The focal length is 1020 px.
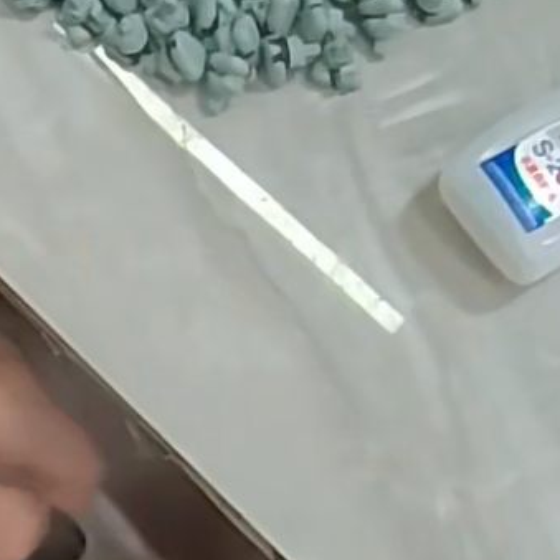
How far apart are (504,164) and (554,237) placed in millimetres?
20

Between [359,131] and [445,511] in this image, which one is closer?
[445,511]

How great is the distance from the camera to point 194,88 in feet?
0.86

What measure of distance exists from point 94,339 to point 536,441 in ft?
0.36

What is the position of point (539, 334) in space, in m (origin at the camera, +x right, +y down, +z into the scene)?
(0.063, 0.013, 0.248)

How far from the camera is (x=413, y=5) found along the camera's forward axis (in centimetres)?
26.7

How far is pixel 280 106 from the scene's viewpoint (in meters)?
0.26

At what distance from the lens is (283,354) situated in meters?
0.25

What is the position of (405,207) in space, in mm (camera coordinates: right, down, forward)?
(32, -18, 258)

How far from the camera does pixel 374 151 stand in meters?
0.26

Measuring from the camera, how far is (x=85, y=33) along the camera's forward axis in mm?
266

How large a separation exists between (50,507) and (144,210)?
0.10 meters

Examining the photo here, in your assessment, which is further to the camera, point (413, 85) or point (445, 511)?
point (413, 85)

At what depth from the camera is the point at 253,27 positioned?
260 millimetres

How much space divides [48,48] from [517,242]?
13.1 centimetres

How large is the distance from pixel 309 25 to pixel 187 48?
0.104 ft

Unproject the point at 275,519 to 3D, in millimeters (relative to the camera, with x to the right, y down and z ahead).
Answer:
(-1, 57, 241)

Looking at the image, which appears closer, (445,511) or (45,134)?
(445,511)

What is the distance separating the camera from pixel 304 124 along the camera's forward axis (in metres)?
0.26

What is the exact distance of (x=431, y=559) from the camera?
236 millimetres

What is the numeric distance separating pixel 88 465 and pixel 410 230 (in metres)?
0.12
